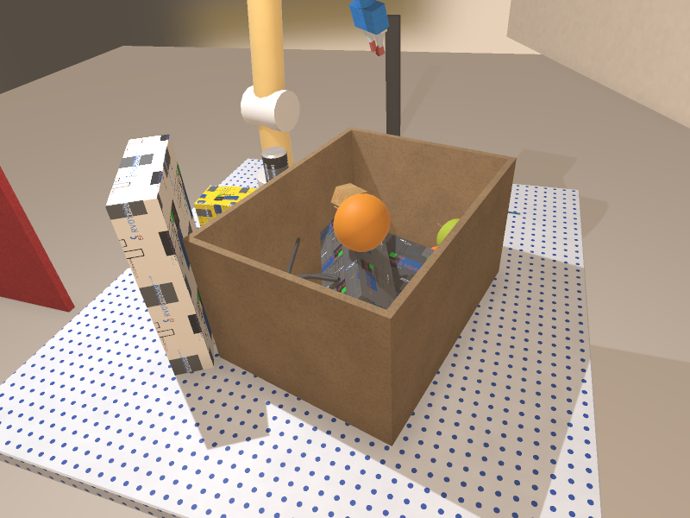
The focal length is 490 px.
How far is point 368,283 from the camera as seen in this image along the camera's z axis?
664mm

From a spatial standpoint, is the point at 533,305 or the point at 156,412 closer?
the point at 156,412

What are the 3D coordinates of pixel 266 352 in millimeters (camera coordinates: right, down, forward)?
(-105, 126, 662)

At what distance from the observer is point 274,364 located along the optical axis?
66.9 centimetres

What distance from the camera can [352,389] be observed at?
23.37 inches

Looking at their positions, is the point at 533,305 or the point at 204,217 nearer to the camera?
the point at 533,305

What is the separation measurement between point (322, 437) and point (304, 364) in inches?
3.85

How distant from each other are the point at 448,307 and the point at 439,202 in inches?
10.22

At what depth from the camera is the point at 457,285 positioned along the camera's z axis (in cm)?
66.2

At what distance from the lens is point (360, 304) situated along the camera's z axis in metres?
0.503

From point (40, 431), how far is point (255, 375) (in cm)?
29.4

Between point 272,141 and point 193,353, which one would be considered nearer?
point 193,353

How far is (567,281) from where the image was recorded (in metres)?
0.843

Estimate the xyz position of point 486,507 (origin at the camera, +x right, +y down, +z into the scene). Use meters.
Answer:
(0.158, 0.277, 0.548)

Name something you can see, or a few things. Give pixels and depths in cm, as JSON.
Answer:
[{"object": "box", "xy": [159, 249], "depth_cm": 60.1}]

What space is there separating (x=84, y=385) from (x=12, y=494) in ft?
3.460

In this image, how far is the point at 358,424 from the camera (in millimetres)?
631

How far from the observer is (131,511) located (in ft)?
4.514
